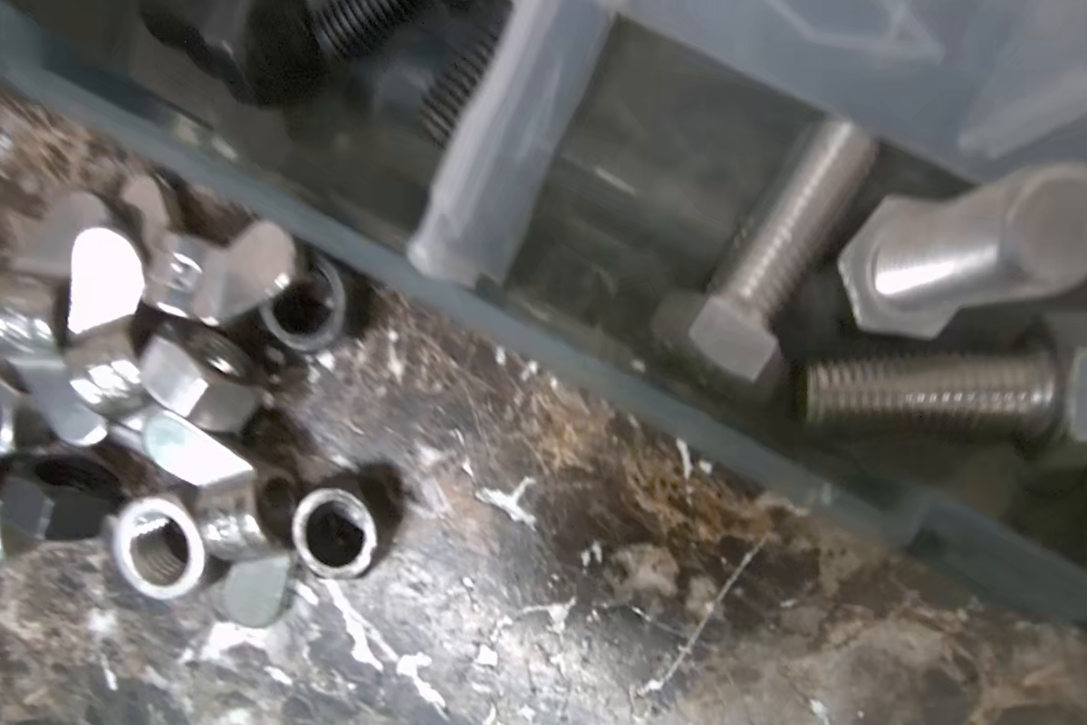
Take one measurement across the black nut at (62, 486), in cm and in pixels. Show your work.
Actual span ~ 2.1 cm
Opposite edges: (62, 455), (62, 540)
Span in the image = 540 - 455 = 85 px
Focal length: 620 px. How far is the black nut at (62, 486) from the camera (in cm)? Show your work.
Depth = focal length * actual span / span in the image = 620 * 2.1 / 85 = 15.3 cm
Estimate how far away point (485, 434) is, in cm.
14.5
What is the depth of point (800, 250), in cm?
11.5
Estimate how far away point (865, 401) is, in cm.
11.7
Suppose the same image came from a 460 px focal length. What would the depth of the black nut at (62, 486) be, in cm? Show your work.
Depth = focal length * actual span / span in the image = 460 * 2.1 / 85 = 11.4 cm
